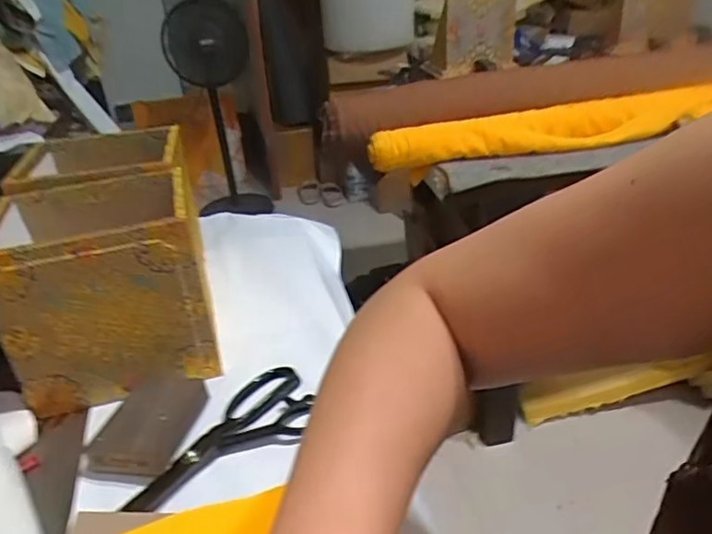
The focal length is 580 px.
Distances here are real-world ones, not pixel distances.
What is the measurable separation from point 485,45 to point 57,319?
1089 mm

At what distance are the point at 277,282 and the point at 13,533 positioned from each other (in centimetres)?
44.4

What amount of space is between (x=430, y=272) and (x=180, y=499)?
0.287 metres

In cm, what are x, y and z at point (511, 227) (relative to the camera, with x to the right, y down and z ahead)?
(9.0, -2.3, 33.8)

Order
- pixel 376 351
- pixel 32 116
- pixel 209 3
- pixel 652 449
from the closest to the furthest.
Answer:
pixel 376 351 → pixel 652 449 → pixel 32 116 → pixel 209 3

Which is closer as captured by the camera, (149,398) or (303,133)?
(149,398)

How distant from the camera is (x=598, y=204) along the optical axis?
0.284 metres

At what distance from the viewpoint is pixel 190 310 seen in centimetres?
55.3

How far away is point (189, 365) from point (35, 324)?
146 mm

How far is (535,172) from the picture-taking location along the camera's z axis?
0.988 metres

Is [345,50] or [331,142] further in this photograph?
[345,50]

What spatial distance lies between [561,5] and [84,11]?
5.976ft

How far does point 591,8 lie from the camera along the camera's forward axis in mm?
2484

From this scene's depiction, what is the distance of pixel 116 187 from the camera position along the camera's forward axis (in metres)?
0.617

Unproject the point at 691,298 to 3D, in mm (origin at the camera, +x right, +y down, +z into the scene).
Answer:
(155, 15, 271)

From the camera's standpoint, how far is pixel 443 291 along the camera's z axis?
1.138ft

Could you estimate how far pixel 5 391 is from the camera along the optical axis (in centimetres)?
59.7

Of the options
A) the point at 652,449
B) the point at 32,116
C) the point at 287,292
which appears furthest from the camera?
the point at 32,116

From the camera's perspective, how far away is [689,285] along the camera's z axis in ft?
0.882

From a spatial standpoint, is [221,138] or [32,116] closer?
[32,116]

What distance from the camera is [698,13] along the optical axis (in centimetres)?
135.5

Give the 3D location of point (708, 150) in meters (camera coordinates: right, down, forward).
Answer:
(0.152, -0.050, 0.253)

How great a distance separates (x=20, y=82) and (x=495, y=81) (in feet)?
3.256
